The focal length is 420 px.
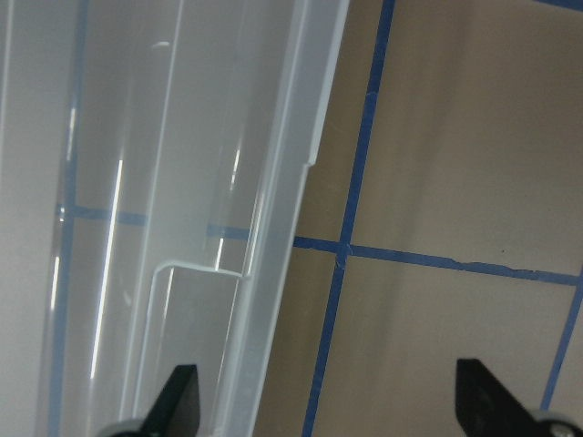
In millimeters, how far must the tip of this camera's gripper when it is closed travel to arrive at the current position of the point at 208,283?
231

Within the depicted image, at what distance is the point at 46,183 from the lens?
1.134ft

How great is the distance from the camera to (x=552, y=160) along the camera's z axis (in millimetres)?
378

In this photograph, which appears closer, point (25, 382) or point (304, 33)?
point (304, 33)

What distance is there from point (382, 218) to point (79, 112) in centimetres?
26.7

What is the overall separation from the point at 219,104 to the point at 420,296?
0.248 metres

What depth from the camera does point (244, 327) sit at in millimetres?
181

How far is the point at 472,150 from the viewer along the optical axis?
1.214ft

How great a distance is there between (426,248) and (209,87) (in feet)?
0.774

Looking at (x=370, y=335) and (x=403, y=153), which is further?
(x=370, y=335)

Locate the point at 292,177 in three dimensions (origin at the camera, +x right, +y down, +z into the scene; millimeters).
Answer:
(0, -17, 169)

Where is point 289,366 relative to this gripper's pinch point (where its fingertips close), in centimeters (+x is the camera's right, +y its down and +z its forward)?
(-1.5, 8.0, 23.6)

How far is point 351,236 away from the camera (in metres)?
0.377

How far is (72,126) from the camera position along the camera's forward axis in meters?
0.339

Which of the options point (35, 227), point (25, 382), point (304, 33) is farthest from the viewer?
point (25, 382)

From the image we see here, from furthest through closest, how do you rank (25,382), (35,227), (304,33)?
(25,382) → (35,227) → (304,33)

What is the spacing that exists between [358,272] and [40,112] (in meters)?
0.296

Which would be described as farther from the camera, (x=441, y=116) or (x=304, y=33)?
(x=441, y=116)

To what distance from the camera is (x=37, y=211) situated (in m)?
0.350

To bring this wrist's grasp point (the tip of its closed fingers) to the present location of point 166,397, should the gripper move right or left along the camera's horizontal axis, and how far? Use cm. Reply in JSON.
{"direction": "left", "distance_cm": 4.9}

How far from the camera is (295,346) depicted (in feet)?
1.291

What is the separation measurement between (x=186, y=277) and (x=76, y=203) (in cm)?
11.0

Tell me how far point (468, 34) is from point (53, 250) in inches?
15.46

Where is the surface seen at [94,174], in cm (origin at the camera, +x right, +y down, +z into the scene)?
(-16.3, -3.7, 34.8)

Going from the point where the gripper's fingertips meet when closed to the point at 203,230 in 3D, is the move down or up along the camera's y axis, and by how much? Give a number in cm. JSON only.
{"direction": "up", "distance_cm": 4.8}

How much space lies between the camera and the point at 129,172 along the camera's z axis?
1.148 ft

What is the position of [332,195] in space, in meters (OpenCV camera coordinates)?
(0.034, -0.021, 0.368)
